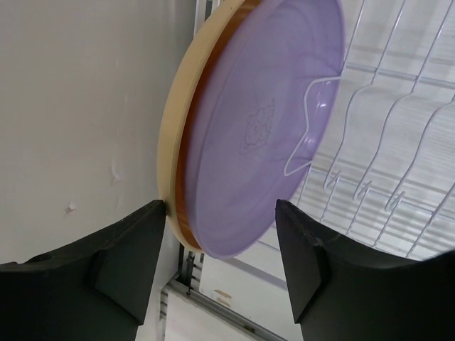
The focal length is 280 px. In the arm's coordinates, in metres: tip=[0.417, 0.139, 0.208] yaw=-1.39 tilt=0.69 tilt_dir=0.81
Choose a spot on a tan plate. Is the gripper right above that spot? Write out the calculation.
Tan plate: pixel (190, 70)
Going straight down, the gripper lands at: (282, 149)
Gap right in the picture ≈ -0.011 m
Gap up in the picture ≈ 0.067 m
Picture right, in the arm's axes = (cos(yaw), sin(yaw)) = (cos(-1.39), sin(-1.39)) = (0.180, -0.984)
Picture up, in the arm's axes = (-sin(yaw), cos(yaw)) = (0.984, 0.180)
Move = gap right * picture right + gap up * picture up = -0.011 * (0.180, -0.984) + 0.067 * (0.984, 0.180) = (0.064, 0.023) m
New position = tip + move = (0.417, 0.139) + (0.064, 0.023) = (0.481, 0.162) m
Distance to move = sqrt(0.064^2 + 0.023^2) = 0.068 m
Lined up (within 0.02 m)? 0.068 >= 0.02, so no
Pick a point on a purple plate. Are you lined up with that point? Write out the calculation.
Purple plate: pixel (288, 45)
Going straight down, the gripper lands at: (282, 149)
Gap right in the picture ≈ 0.009 m
Gap up in the picture ≈ 0.084 m
Picture right, in the arm's axes = (cos(yaw), sin(yaw)) = (cos(-1.39), sin(-1.39)) = (0.180, -0.984)
Picture up, in the arm's axes = (-sin(yaw), cos(yaw)) = (0.984, 0.180)
Move = gap right * picture right + gap up * picture up = 0.009 * (0.180, -0.984) + 0.084 * (0.984, 0.180) = (0.084, 0.006) m
New position = tip + move = (0.417, 0.139) + (0.084, 0.006) = (0.501, 0.145) m
Distance to move = sqrt(0.084^2 + 0.006^2) = 0.084 m
Lined up (within 0.02 m)? 0.084 >= 0.02, so no
